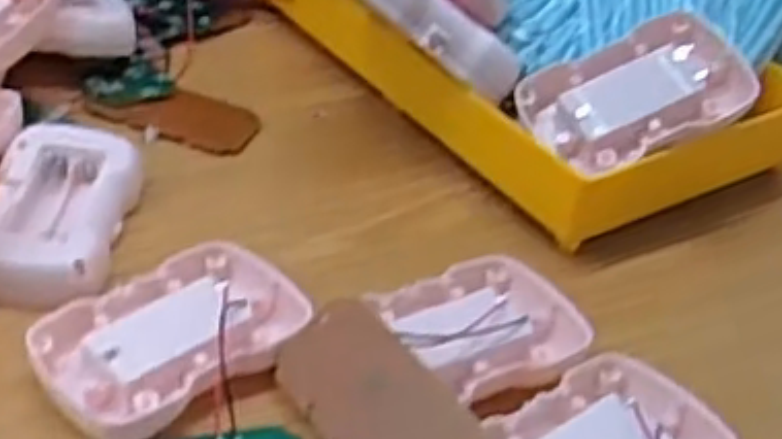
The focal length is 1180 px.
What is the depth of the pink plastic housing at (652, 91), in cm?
47.3
